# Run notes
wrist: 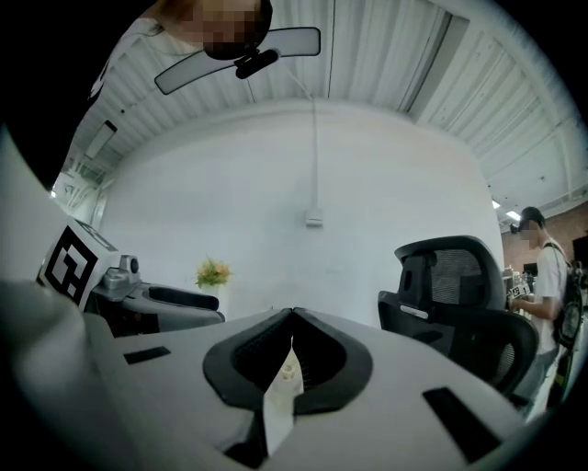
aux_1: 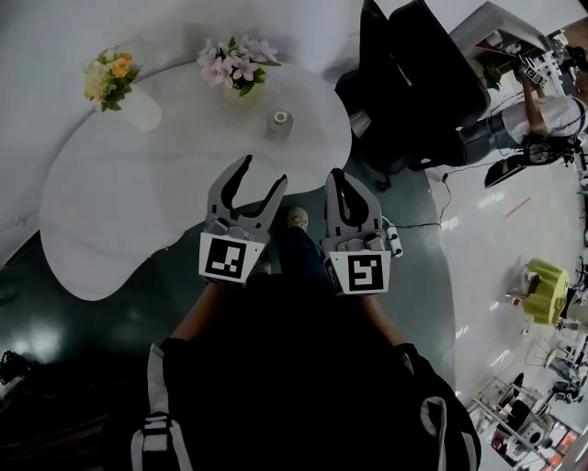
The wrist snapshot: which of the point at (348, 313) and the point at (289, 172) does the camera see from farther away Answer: My answer is the point at (289, 172).
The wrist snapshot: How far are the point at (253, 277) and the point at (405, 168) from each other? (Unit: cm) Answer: My estimate is 112.5cm.
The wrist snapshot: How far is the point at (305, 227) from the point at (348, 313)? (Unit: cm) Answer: Close to 46.6cm.
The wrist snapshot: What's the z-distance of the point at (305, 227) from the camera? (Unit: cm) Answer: 67.8cm, roughly.
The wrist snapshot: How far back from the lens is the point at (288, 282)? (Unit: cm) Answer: The depth is 63.6cm.
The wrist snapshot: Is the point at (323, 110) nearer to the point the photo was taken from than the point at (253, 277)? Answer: no
